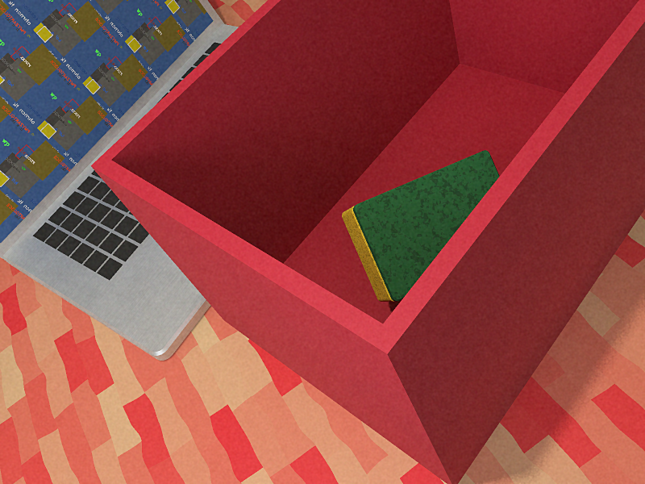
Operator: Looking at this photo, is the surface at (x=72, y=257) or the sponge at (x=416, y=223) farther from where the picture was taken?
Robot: Given the surface at (x=72, y=257) and the sponge at (x=416, y=223), the farther one from the lens is the surface at (x=72, y=257).
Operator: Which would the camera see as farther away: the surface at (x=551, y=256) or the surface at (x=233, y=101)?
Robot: Of the surface at (x=551, y=256) and the surface at (x=233, y=101), the more distant from the viewpoint is the surface at (x=233, y=101).
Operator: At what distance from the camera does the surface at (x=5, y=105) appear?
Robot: The surface at (x=5, y=105) sits 21.7 inches from the camera.
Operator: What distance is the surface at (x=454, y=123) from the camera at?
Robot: The depth at the surface at (x=454, y=123) is 20.1 inches.
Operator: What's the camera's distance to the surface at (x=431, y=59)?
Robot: From where the picture was taken, the surface at (x=431, y=59) is about 20.3 inches away.
